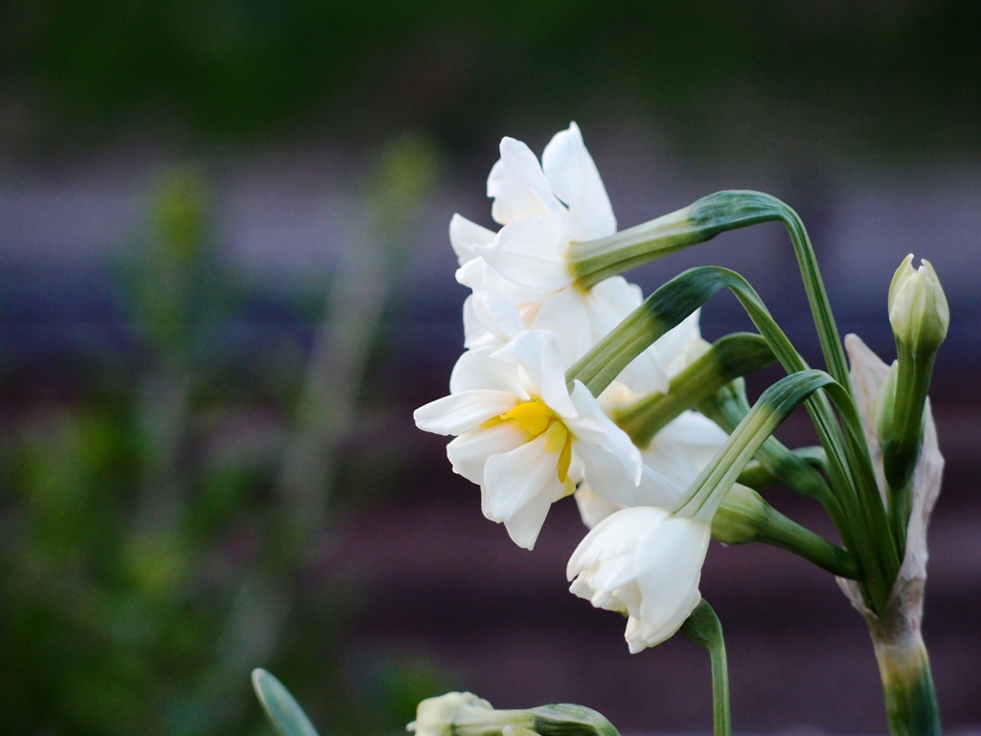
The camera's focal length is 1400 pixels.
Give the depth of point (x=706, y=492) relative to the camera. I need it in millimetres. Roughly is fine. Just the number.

207

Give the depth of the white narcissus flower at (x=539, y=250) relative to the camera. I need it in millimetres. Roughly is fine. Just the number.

223

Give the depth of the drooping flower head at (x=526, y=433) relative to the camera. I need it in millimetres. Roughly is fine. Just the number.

217

